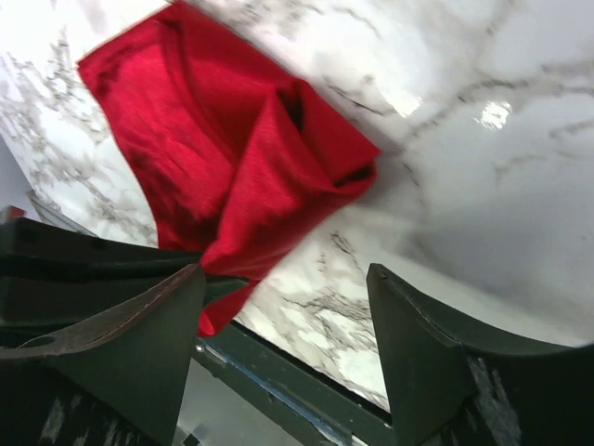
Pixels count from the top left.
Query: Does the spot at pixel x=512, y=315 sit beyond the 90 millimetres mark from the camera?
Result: yep
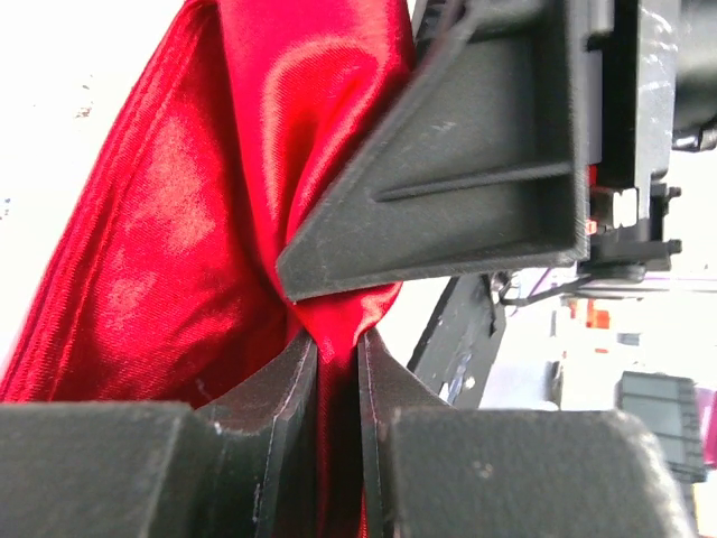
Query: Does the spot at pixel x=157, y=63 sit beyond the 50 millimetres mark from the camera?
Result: yep
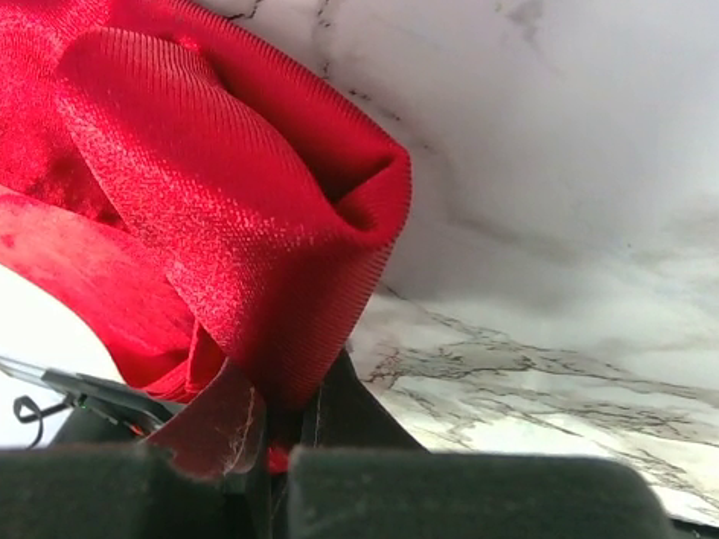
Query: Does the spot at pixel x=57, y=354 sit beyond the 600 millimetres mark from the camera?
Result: nope
